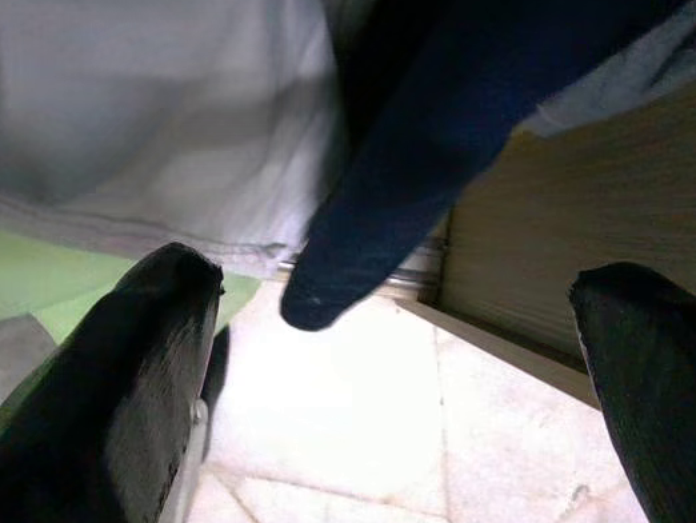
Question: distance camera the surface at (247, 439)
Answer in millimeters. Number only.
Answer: 720

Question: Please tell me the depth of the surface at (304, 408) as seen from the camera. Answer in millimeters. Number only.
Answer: 727

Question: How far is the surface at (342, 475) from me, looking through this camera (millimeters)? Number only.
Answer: 746

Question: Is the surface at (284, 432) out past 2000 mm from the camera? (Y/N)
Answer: N

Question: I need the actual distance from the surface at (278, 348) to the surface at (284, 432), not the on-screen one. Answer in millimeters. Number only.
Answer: 115

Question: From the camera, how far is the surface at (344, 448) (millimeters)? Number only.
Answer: 742

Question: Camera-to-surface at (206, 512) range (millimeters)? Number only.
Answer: 721

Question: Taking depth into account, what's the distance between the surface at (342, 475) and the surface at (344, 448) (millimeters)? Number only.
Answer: 38

